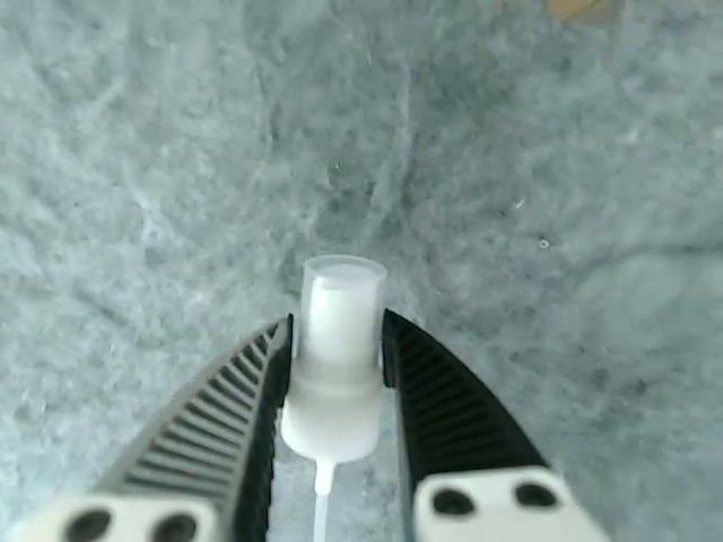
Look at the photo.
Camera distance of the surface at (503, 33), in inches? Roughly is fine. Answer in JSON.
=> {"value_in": 6}
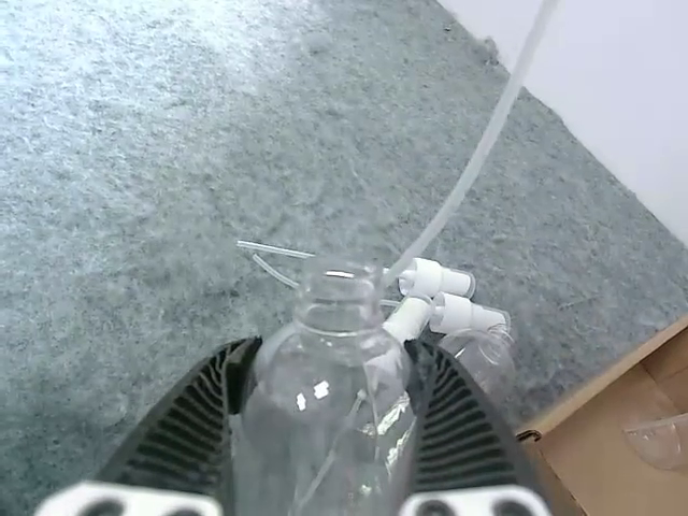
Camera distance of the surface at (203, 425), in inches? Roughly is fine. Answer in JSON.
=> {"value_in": 4}
